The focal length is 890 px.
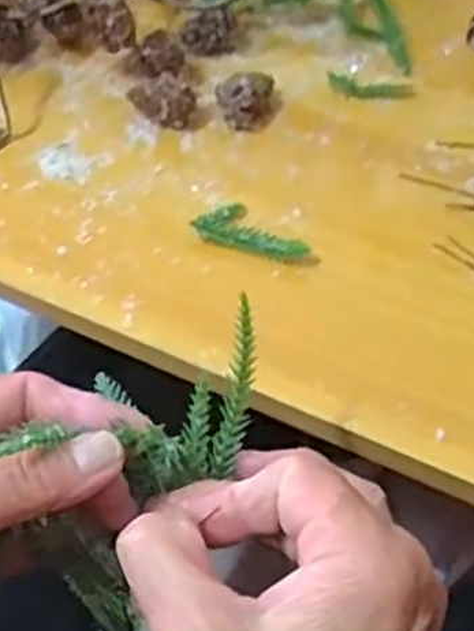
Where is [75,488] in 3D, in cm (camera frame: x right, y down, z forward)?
(-4.6, 5.0, 25.0)

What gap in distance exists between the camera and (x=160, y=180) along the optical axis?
0.444 meters

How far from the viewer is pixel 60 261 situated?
0.413m

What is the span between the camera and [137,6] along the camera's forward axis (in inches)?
21.02

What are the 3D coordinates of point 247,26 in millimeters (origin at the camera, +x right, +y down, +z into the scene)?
(5, -162, 521)

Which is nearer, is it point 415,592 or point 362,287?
point 415,592

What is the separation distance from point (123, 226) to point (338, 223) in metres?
0.101

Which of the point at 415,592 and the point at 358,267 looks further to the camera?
the point at 358,267

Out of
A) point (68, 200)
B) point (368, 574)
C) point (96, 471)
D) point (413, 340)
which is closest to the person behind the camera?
point (368, 574)

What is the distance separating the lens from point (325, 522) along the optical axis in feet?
0.751

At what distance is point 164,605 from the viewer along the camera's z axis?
220 mm

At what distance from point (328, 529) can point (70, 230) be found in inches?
9.52

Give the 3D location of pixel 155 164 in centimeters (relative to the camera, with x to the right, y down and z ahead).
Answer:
(-4.1, -7.5, 45.3)

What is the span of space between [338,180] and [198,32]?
0.124m

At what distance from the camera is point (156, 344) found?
38.1 cm

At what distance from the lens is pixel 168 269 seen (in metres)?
0.407

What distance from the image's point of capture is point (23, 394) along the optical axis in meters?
0.275

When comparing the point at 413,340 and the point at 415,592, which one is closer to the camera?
the point at 415,592

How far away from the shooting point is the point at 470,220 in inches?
16.48

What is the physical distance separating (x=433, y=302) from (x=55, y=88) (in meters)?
0.242

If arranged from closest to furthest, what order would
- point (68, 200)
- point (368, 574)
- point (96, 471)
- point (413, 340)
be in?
point (368, 574), point (96, 471), point (413, 340), point (68, 200)

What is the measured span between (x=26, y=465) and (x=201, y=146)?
0.251 m

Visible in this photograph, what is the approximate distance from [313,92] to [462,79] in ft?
0.255
